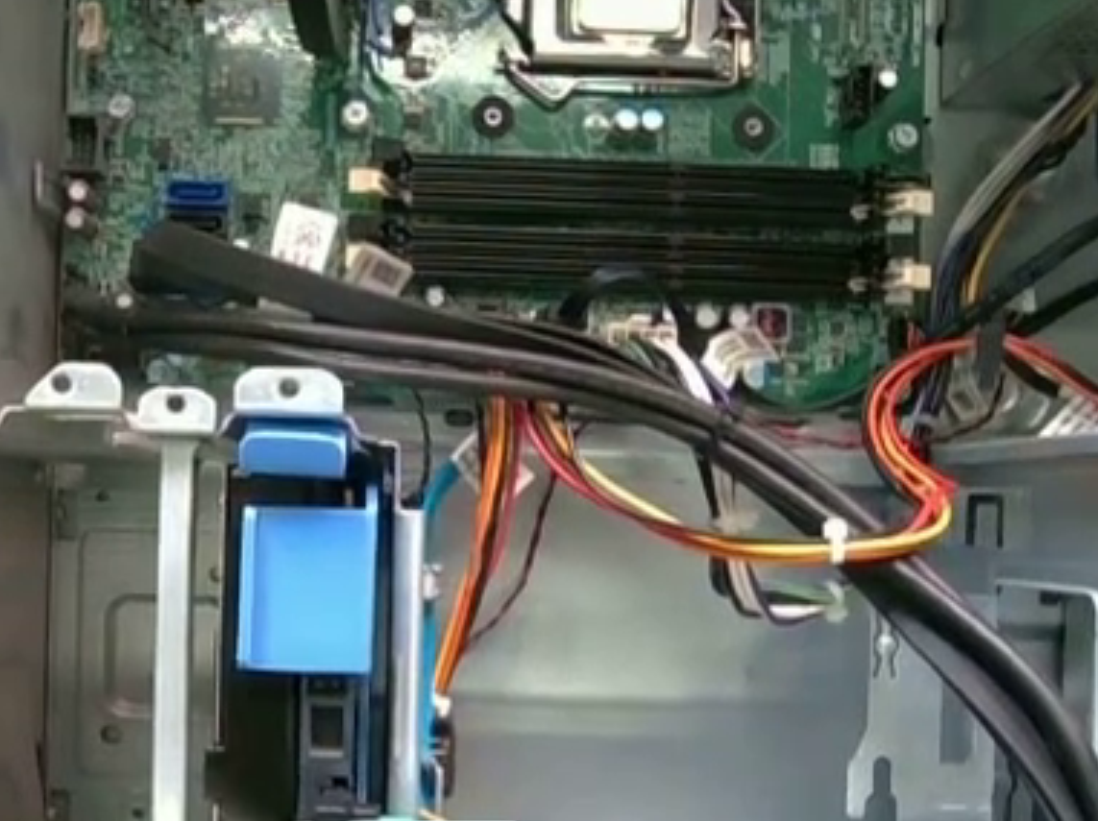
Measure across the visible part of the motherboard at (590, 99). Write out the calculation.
Actual size: about 24.5 cm
Opposite edges: (70, 86), (926, 108)
Size in the image = sqrt((926 - 70)^2 + (108 - 86)^2) = 856 px
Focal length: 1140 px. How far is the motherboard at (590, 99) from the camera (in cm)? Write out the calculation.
Distance from the camera = focal length * actual size / size in the image = 1140 * 24.5 / 856 = 32.6 cm
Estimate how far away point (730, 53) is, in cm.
32.4
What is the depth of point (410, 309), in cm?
25.3
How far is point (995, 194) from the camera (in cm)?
31.4
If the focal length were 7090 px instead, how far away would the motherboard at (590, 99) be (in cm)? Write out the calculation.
Distance from the camera = focal length * actual size / size in the image = 7090 * 24.5 / 856 = 202.9 cm
